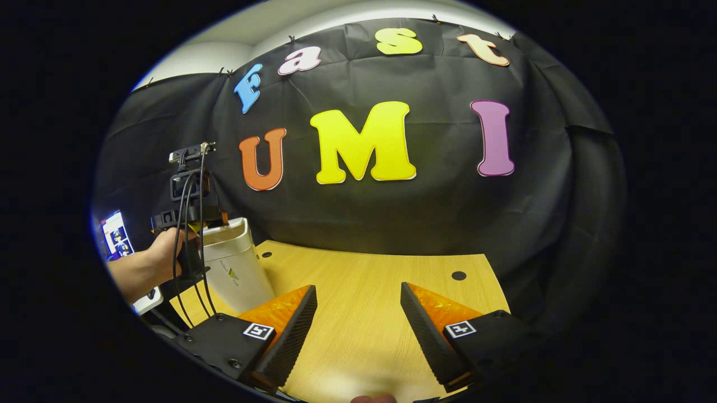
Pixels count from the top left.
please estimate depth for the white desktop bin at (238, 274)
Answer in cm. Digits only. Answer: 38.3
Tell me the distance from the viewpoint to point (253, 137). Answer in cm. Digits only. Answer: 69.8
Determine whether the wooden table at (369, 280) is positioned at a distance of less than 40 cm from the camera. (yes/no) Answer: No.
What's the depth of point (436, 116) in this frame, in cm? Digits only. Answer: 47.3
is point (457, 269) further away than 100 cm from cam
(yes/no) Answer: No.
